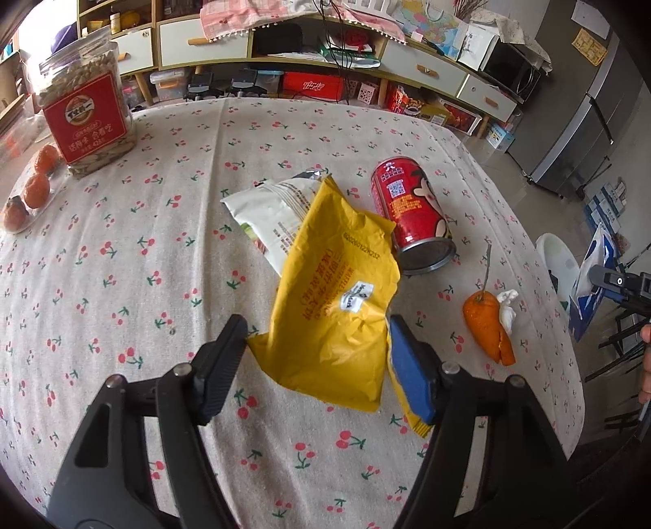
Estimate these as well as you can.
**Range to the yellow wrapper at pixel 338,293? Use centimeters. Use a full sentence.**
The camera is separated from the yellow wrapper at pixel 338,293 by 12.3 centimetres.

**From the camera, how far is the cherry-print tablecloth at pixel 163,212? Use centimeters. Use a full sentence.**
Seen from the camera, the cherry-print tablecloth at pixel 163,212 lies at a depth of 16.9 centimetres.

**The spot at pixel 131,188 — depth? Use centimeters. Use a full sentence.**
The depth of the spot at pixel 131,188 is 17.5 centimetres.

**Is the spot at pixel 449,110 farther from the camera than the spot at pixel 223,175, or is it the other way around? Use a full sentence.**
Out of the spot at pixel 449,110 and the spot at pixel 223,175, the one further from the camera is the spot at pixel 449,110.

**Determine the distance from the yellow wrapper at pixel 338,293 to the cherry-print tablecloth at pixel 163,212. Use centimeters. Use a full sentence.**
The straight-line distance between the yellow wrapper at pixel 338,293 and the cherry-print tablecloth at pixel 163,212 is 14.8 centimetres.

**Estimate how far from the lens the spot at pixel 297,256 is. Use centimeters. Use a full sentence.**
In camera coordinates, the spot at pixel 297,256 has a depth of 12.1 centimetres.

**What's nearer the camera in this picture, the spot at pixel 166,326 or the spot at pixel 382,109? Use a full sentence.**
In this photo, of the spot at pixel 166,326 and the spot at pixel 382,109, the one closer to the camera is the spot at pixel 166,326.

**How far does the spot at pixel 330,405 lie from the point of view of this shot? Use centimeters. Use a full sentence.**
As far as I can tell, the spot at pixel 330,405 is 12.9 centimetres from the camera.

